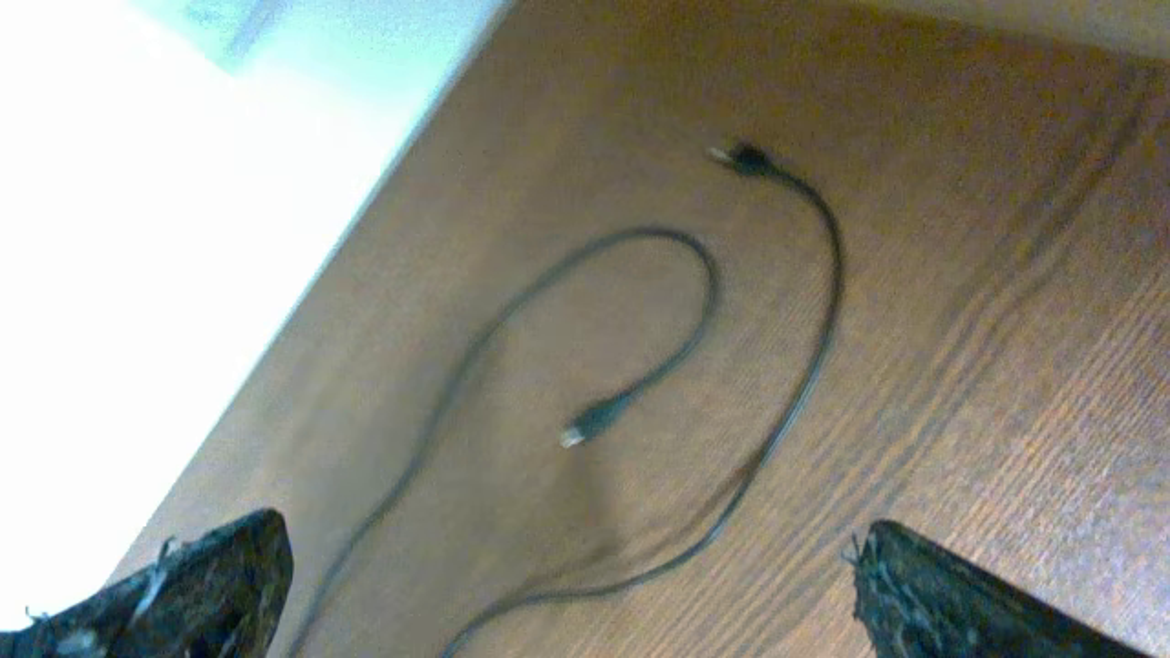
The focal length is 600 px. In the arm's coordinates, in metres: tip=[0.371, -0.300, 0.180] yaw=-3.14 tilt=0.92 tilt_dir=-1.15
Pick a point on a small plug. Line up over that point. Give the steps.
Small plug: at (598, 417)
Where the gripper would land: (790, 559)
Error right in the image ~ -0.091 m
Error up in the image ~ 0.069 m
Image right, in the arm's axes = (cos(yaw), sin(yaw)) = (cos(-3.14), sin(-3.14)) = (-1.000, -0.002)
Image up, in the arm's axes = (-sin(yaw), cos(yaw)) = (0.002, -1.000)
Move = error right * image right + error up * image up = -0.091 * (-1.000, -0.002) + 0.069 * (0.002, -1.000) = (0.091, -0.069) m
New position = tip + move = (0.371, -0.300) + (0.091, -0.069) = (0.462, -0.369) m
Distance to move = sqrt(0.091**2 + (-0.069)**2) = 0.114 m
Already lined up (within 0.02 m)? 0.114 >= 0.02, so no
